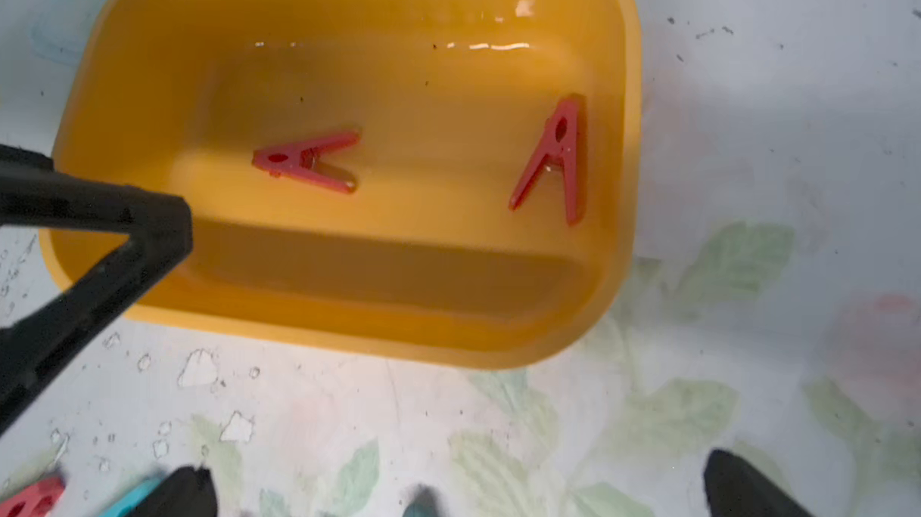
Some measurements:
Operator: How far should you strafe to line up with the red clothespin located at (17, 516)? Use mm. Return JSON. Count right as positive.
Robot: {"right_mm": -212}
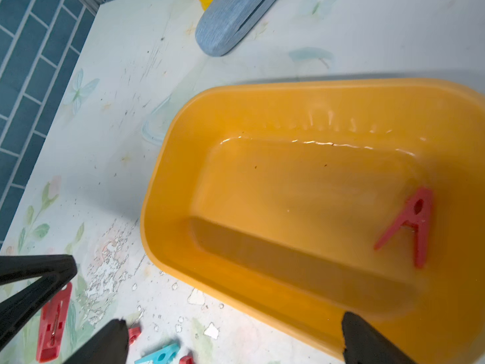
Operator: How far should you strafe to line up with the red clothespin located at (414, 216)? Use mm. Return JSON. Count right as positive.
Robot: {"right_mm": 139}
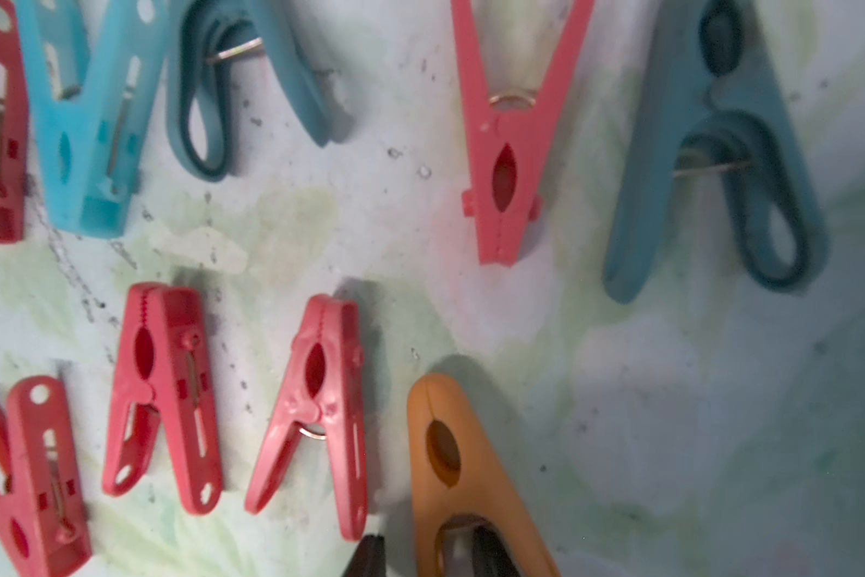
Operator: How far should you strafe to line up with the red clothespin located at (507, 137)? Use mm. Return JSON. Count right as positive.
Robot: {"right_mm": 17}
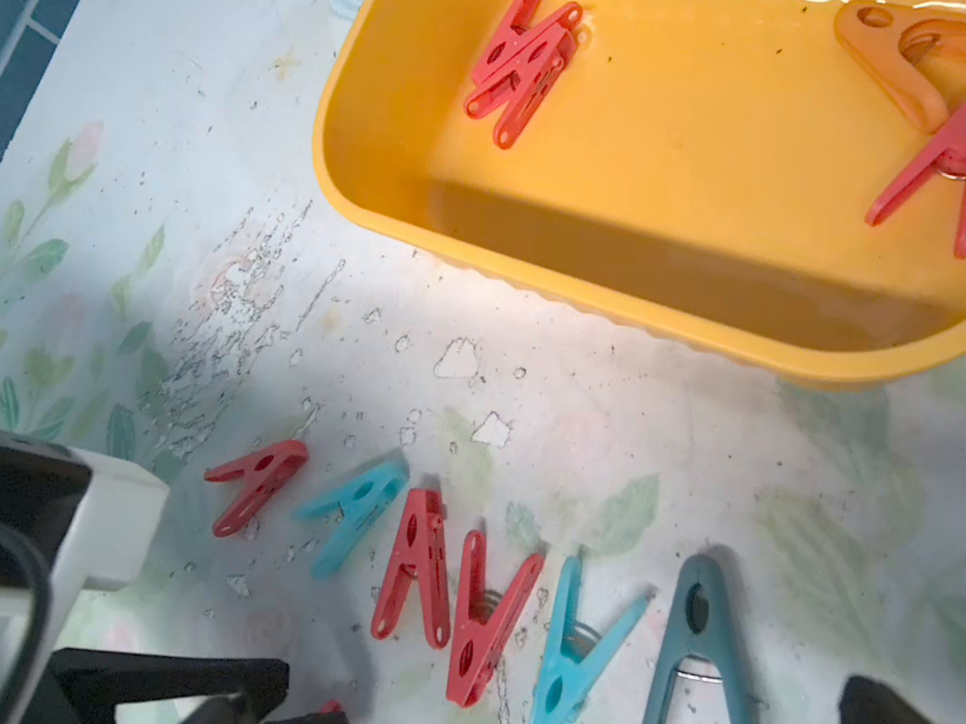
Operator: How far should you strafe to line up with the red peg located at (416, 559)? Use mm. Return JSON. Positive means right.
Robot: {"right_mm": -45}
